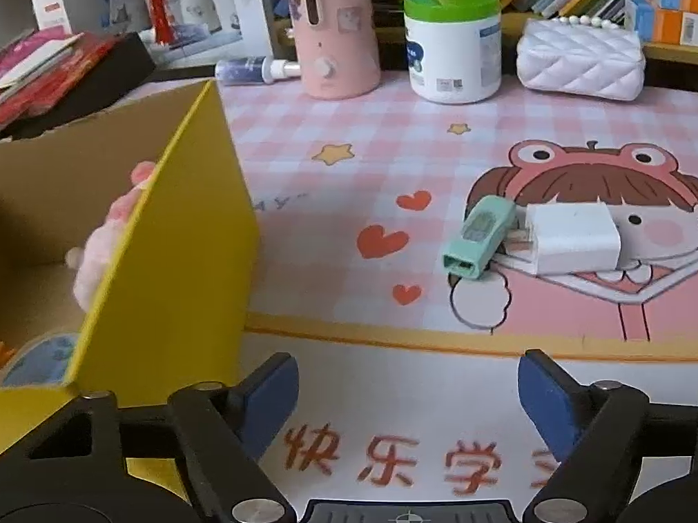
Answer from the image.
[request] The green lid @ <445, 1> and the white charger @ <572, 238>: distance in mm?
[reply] 270 millimeters.
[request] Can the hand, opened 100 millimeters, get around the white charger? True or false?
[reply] True.
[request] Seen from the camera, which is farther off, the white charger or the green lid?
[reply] The green lid.
